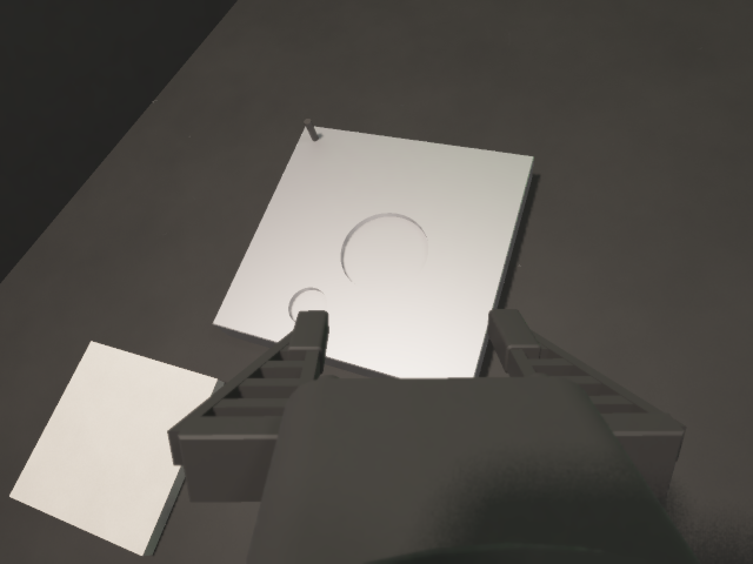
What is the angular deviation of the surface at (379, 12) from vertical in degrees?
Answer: 90
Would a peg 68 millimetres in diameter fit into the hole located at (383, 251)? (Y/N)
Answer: N
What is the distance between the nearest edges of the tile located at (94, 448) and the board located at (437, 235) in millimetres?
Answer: 24
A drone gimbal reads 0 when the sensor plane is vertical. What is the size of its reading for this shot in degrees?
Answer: 63
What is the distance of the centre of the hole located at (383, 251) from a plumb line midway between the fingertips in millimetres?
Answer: 80
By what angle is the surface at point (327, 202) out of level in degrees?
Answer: 0
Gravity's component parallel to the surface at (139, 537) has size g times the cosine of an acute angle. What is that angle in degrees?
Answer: 90
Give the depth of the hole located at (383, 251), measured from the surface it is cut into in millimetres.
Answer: 4
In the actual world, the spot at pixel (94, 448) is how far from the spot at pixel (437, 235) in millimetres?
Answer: 206
